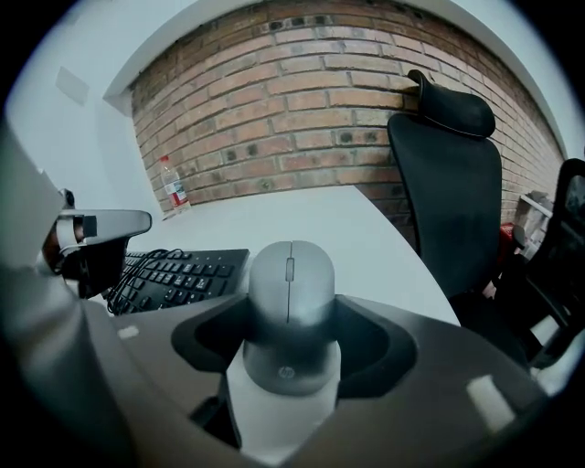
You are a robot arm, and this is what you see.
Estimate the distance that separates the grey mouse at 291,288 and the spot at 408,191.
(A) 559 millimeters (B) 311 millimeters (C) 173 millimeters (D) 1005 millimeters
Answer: B
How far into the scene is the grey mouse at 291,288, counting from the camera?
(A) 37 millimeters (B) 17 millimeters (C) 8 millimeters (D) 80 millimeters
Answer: D
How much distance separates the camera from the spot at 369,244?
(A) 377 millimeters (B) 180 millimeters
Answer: B
